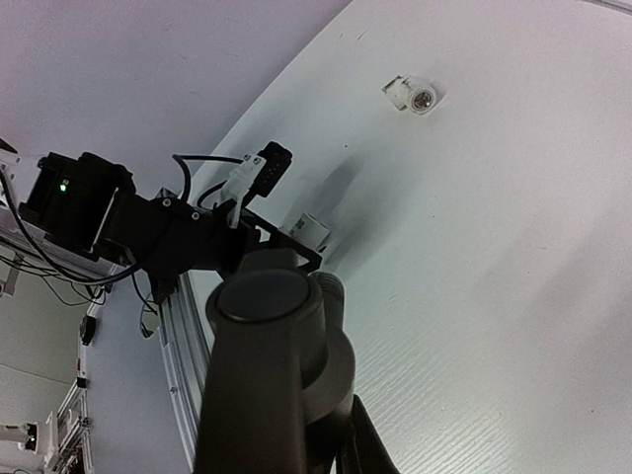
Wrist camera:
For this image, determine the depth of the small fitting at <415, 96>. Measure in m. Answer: That's 0.348 m.
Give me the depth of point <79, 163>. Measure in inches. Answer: The depth is 9.2 in.
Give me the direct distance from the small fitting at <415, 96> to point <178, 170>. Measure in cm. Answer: About 55.9 cm.
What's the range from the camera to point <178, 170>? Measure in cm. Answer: About 72.3 cm.
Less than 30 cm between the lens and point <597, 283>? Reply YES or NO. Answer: YES
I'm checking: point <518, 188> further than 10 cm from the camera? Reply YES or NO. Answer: YES
